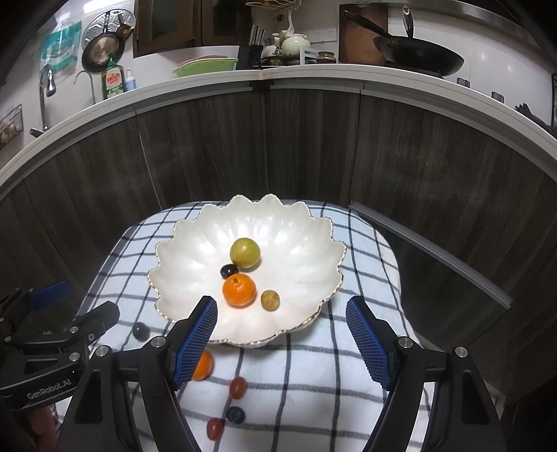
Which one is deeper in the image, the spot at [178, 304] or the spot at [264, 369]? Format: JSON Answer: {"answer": "spot at [178, 304]"}
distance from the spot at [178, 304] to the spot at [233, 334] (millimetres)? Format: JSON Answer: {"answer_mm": 88}
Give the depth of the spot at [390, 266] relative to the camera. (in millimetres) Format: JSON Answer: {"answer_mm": 341}
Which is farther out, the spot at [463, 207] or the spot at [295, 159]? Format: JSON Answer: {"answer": "spot at [295, 159]"}
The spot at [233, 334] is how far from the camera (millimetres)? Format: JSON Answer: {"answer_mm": 245}
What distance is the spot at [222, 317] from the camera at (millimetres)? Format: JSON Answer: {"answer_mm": 274}
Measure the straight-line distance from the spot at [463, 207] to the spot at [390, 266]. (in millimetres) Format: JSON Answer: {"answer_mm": 241}
